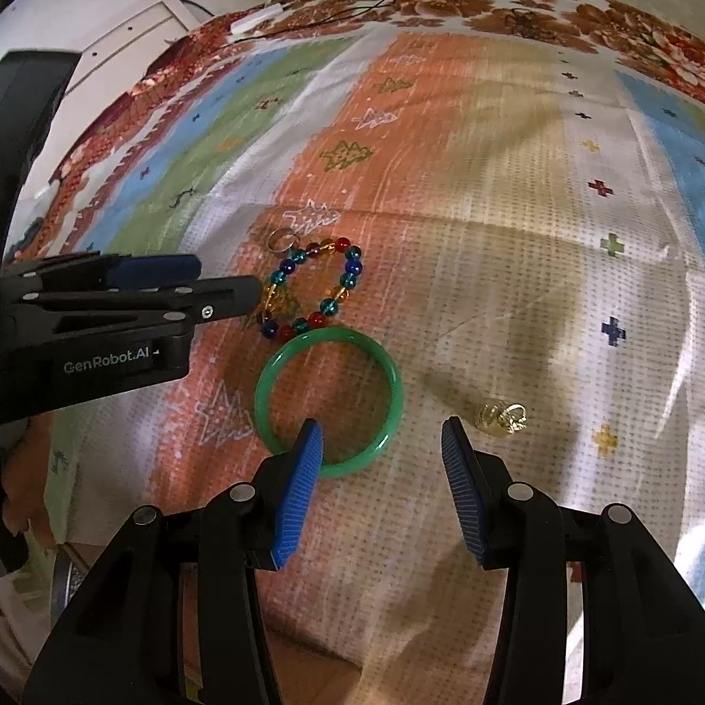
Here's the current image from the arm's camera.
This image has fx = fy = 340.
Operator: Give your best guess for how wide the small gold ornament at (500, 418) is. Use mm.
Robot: 17 millimetres.
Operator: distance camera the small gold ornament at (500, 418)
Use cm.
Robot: 14.5 centimetres.
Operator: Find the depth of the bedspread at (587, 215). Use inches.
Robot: 7.0 inches.
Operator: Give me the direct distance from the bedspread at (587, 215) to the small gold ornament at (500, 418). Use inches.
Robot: 5.6 inches.
